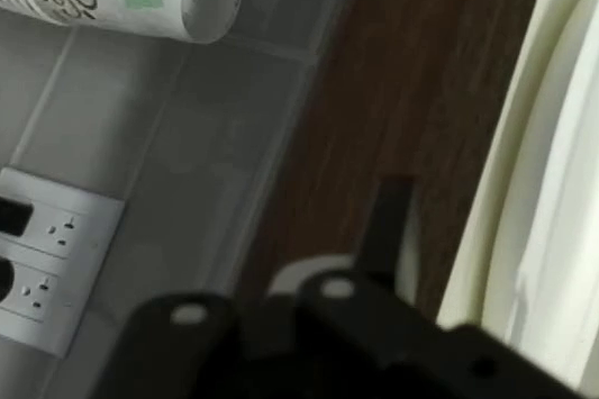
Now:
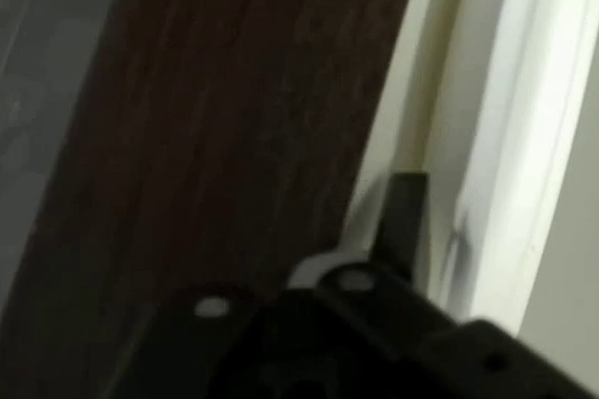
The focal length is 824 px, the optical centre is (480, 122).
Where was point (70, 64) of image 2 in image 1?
[199, 153]
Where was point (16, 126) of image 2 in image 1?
[152, 205]
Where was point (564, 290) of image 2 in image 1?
out of view
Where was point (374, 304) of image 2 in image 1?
on the gripper
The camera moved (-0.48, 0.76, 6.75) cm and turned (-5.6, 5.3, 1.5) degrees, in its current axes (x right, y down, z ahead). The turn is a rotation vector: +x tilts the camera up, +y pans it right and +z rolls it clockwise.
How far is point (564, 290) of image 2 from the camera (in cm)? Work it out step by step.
Same point in image 1: out of view, so can't triangulate
Estimated depth ≈ 44.4 cm
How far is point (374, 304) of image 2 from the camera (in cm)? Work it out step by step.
Same point in image 1: it moves with the camera, so can't triangulate
Estimated depth ≈ 11.1 cm
